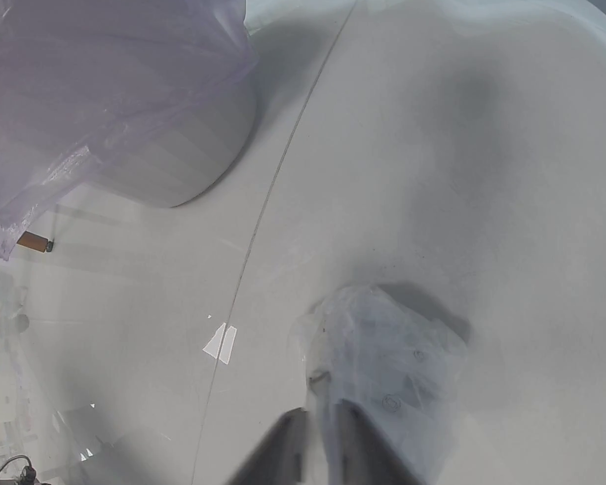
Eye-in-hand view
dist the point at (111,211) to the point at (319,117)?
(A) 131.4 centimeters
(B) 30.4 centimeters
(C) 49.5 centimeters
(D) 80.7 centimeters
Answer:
(B)
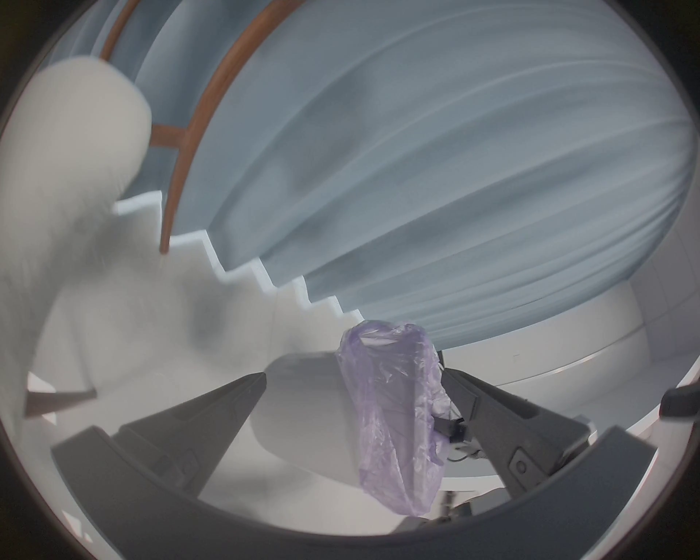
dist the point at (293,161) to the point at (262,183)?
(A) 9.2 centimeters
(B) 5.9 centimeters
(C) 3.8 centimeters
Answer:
(A)
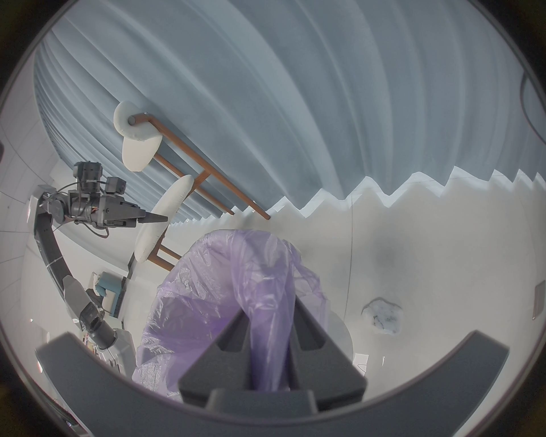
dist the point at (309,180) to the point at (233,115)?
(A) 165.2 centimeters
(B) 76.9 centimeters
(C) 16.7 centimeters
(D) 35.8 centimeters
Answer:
(D)
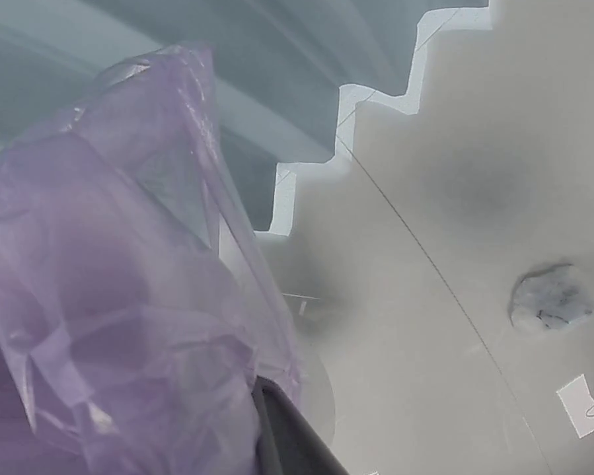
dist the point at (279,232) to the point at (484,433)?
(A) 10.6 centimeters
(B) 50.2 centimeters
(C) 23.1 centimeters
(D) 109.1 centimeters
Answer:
(B)
